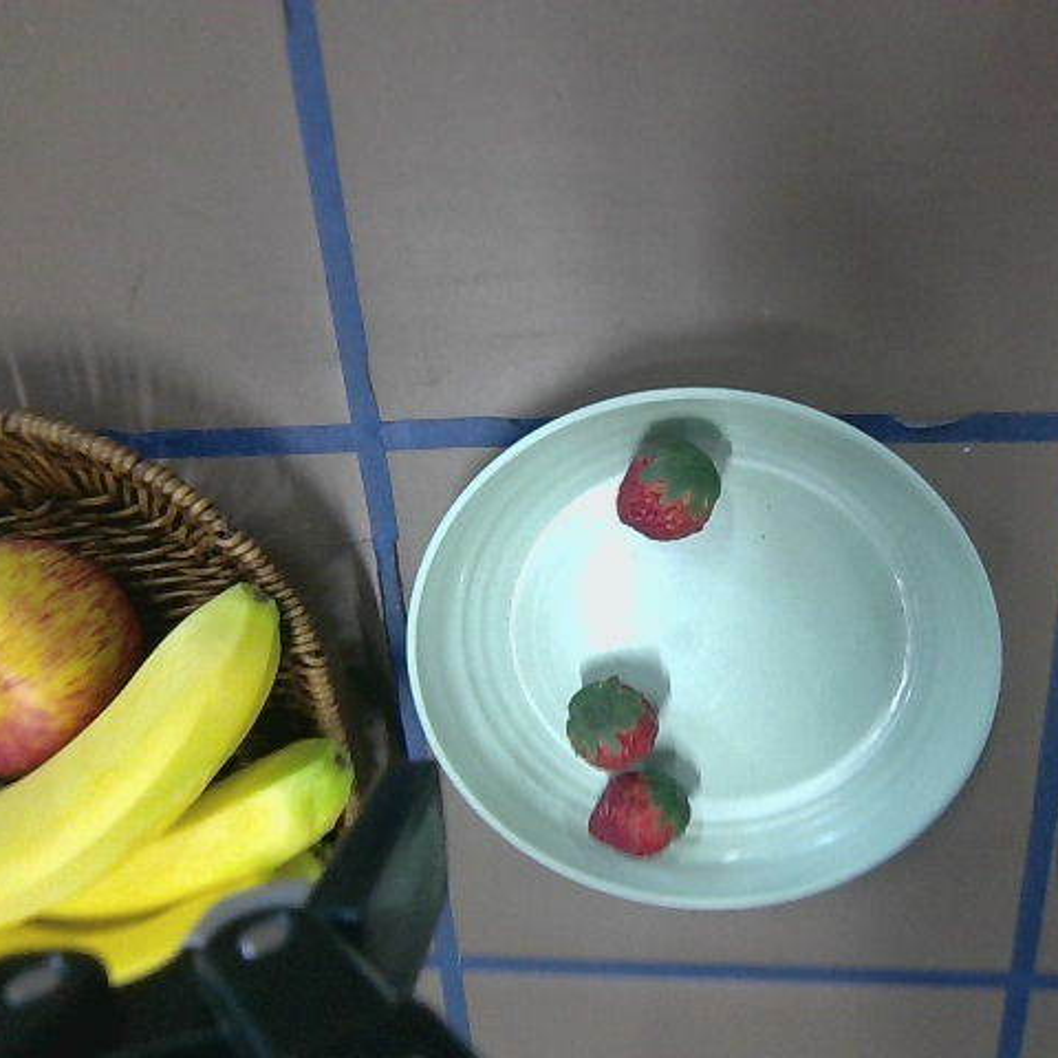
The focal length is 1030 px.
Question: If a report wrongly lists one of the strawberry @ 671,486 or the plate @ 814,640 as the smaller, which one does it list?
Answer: The plate

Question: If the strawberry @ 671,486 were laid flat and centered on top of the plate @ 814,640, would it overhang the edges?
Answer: No

